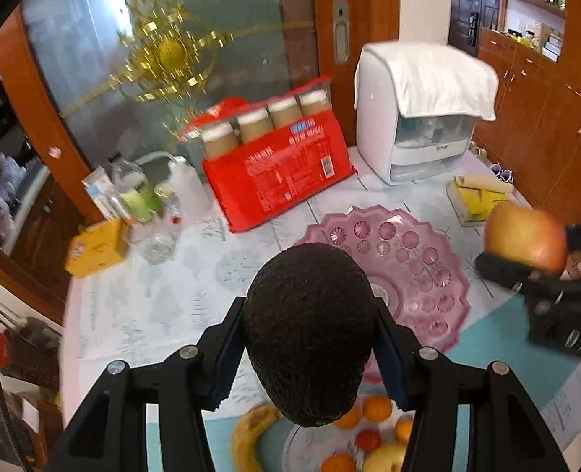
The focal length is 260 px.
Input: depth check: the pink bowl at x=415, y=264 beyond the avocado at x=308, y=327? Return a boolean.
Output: true
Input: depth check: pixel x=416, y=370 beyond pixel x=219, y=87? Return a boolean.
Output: false
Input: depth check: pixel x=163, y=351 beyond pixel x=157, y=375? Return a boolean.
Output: true
